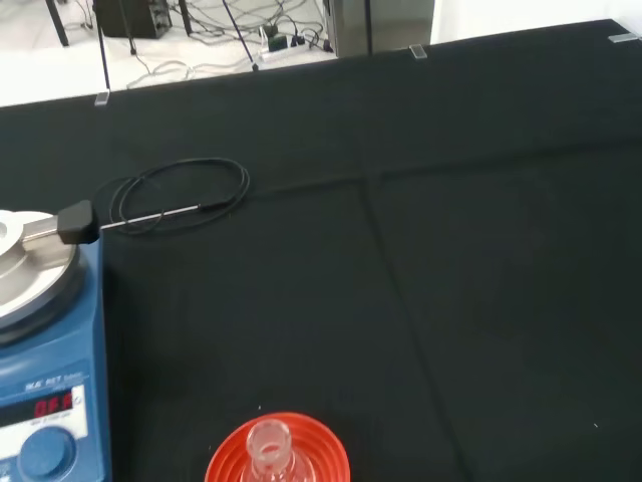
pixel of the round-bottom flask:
(268, 450)
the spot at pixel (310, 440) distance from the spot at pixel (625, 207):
43.6 cm
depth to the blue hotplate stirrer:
46.9 cm
